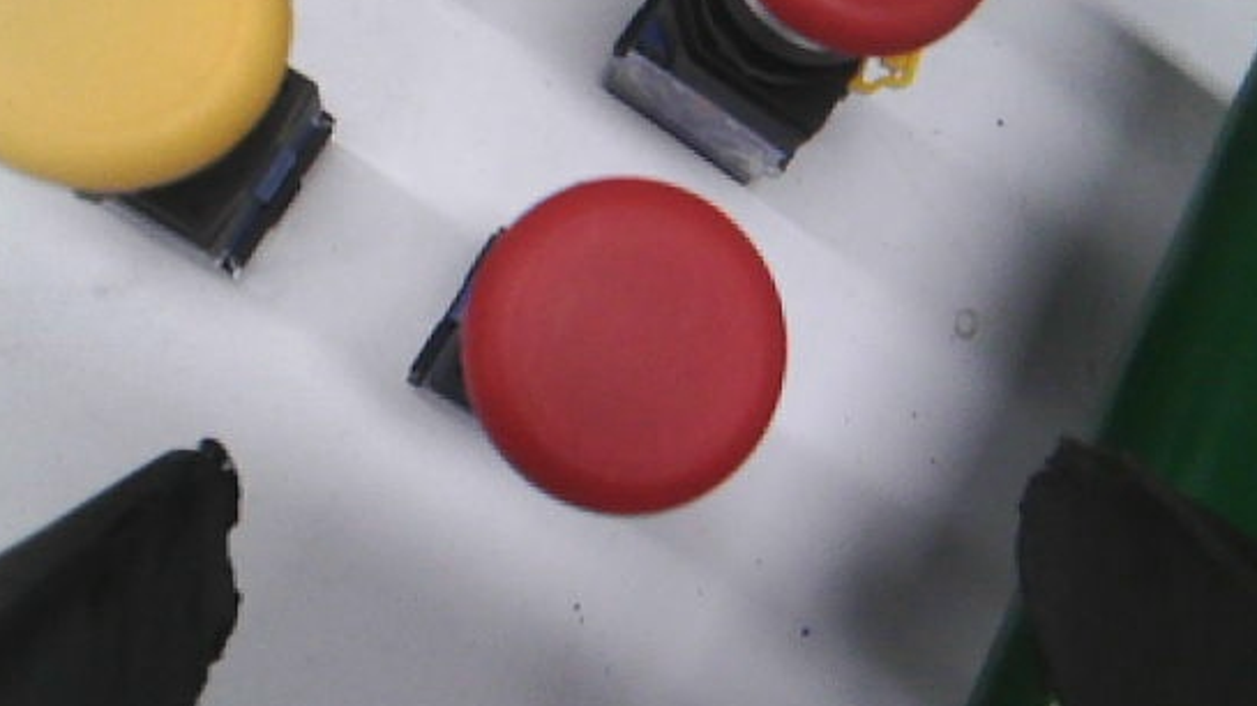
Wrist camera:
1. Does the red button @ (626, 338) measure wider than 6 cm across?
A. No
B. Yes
A
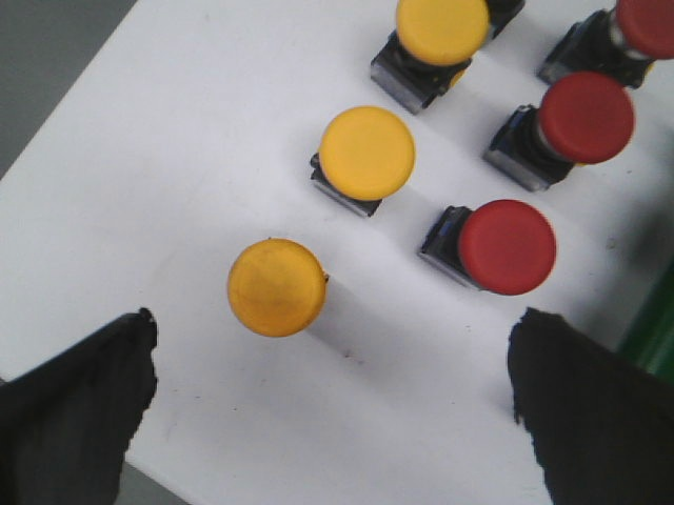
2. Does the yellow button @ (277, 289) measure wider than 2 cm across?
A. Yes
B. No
A
